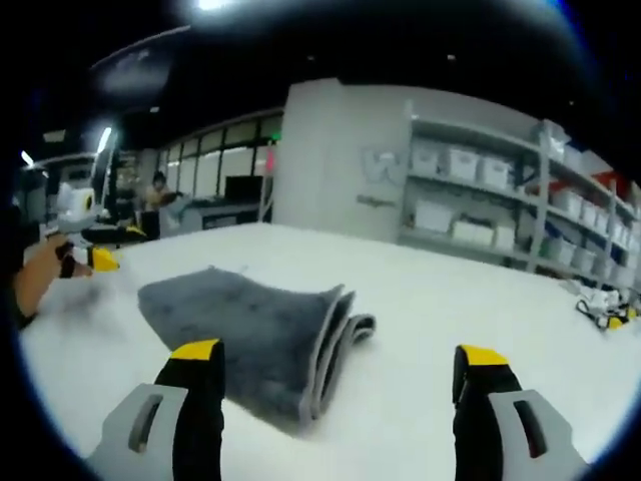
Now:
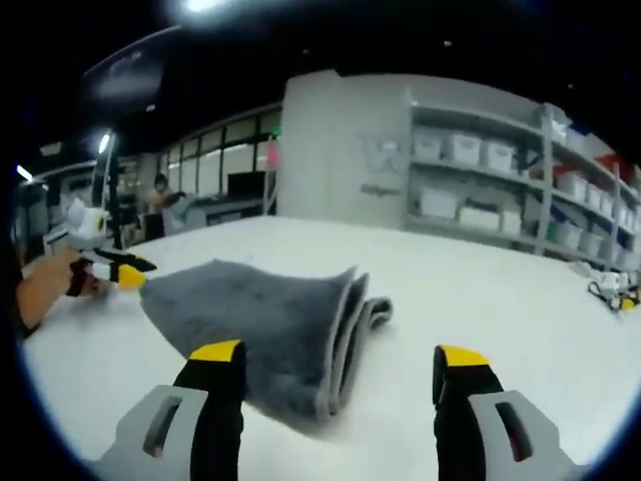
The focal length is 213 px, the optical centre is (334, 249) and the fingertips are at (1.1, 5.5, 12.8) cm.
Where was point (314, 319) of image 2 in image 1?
[302, 332]
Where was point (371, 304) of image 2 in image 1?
[355, 320]
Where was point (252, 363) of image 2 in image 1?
[243, 369]
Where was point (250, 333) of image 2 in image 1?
[243, 342]
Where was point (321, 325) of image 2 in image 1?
[307, 338]
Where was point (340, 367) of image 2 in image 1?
[322, 377]
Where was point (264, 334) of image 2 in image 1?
[256, 344]
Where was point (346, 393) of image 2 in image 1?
[326, 400]
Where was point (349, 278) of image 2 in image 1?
[335, 295]
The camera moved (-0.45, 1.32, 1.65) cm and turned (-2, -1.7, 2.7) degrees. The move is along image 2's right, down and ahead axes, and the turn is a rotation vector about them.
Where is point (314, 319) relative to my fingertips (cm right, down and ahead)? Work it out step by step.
Match in image 1: (302, 332)
Lens distortion: small
Corrected for the turn = (302, 332) rotated by (2, 1.7, -2.7) degrees = (313, 324)
Parallax in y = 324 - 319 = 5 px, too small to triangulate
Estimated depth ~ 19.1 cm
Right of the camera ~ -1.8 cm
Down from the camera ~ 6.5 cm
From the fingertips = (right, down, depth) - fingertips = (-1.8, 6.5, 19.1) - (1.1, 5.5, 12.8) = (-2.9, 1.0, 6.3) cm
Would the fingertips close on that exact spot? no
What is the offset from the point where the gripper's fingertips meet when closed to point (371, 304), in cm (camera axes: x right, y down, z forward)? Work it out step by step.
Match in image 1: (355, 320)
Lens distortion: small
Corrected for the turn = (355, 320) rotated by (2, 1.7, -2.7) degrees = (364, 311)
Parallax in x = 364 - 371 = -7 px, too small to triangulate
Estimated depth ~ 21.8 cm
Right of the camera = (x - centre x) * depth / focal length = (371 - 334) * 21.8 / 213 = 3.8 cm
Down from the camera = (y - centre y) * depth / focal length = (304 - 249) * 21.8 / 213 = 5.6 cm
From the fingertips = (right, down, depth) - fingertips = (3.8, 5.6, 21.8) - (1.1, 5.5, 12.8) = (2.7, 0.1, 9.0) cm
Would the fingertips close on that exact spot? no
